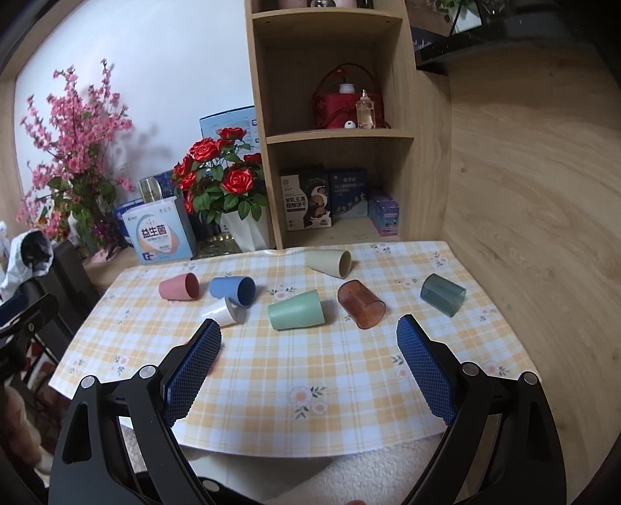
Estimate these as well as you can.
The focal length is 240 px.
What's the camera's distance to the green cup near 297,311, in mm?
454 mm

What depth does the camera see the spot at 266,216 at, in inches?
28.3 in

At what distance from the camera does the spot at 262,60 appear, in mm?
527 mm

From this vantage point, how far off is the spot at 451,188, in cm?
61.5 cm

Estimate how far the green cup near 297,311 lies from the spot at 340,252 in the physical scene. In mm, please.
202 mm

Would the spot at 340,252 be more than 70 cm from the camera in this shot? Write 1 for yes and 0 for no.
0

